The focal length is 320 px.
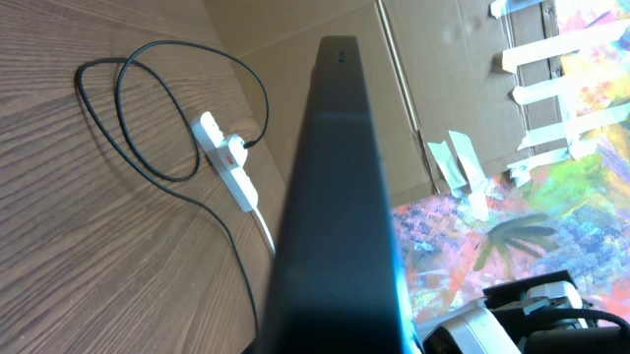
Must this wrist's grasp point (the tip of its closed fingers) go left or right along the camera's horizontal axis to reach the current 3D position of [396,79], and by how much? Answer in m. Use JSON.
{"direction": "right", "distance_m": 0.230}

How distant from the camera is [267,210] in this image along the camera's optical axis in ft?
2.535

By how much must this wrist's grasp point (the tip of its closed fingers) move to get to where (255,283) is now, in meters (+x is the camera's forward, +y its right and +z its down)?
(0.483, -0.109, 0.158)

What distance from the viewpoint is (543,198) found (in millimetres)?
1044

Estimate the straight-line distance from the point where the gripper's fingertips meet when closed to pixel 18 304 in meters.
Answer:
0.245

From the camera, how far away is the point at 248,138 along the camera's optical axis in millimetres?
824

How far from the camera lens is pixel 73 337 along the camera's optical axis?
24.5 centimetres

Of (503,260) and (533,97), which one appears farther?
(503,260)

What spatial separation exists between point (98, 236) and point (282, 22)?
2.462ft

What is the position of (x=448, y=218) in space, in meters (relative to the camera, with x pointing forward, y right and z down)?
(1.075, 0.446, 0.139)

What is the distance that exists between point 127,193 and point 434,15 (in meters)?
0.876

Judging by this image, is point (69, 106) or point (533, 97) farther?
point (533, 97)

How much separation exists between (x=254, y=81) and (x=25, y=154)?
0.716 m

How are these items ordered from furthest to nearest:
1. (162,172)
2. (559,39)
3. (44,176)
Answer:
(559,39), (162,172), (44,176)

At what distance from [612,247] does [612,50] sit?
65.3 centimetres

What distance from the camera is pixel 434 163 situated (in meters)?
1.006

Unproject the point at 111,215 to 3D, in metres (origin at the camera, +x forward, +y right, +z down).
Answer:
(0.321, -0.207, 0.039)

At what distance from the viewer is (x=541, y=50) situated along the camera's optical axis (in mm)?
899

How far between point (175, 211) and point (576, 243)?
1.283 meters

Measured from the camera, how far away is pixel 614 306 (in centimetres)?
115.3

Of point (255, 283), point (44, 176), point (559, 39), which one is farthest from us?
point (559, 39)

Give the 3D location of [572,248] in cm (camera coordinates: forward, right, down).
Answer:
(109.4, 88.7, 24.5)

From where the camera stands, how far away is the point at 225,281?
0.486m

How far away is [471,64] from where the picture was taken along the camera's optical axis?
91.2 cm

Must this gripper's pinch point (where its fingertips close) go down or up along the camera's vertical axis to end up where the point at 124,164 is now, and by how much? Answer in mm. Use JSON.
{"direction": "up", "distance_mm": 49}

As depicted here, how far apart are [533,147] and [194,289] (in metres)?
1.045

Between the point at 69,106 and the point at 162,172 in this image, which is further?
the point at 162,172
